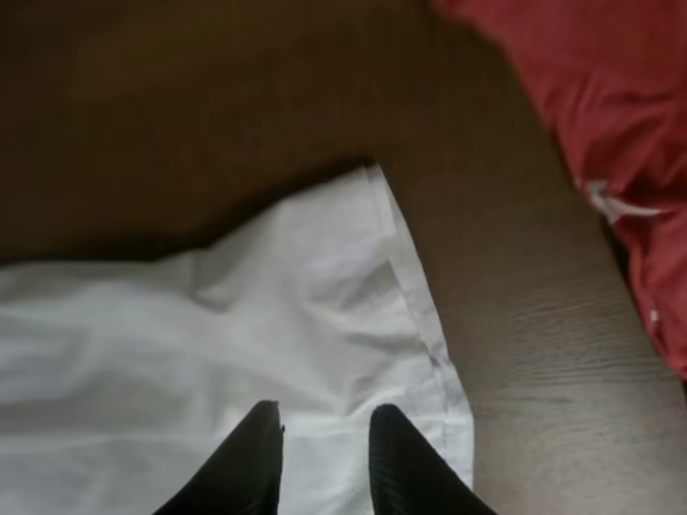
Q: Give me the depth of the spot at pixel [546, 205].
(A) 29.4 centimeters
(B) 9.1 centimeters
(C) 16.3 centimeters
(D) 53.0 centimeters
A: (A) 29.4 centimeters
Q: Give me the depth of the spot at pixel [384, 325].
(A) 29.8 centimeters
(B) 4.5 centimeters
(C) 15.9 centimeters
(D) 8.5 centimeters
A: (A) 29.8 centimeters
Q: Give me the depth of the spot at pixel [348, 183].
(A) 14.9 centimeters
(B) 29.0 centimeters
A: (B) 29.0 centimeters
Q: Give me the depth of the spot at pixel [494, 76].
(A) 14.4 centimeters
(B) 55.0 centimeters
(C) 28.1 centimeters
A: (C) 28.1 centimeters
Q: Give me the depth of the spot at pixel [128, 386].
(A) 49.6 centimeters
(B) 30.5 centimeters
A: (B) 30.5 centimeters
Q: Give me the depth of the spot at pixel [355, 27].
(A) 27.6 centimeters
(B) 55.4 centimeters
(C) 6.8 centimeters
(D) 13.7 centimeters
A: (A) 27.6 centimeters
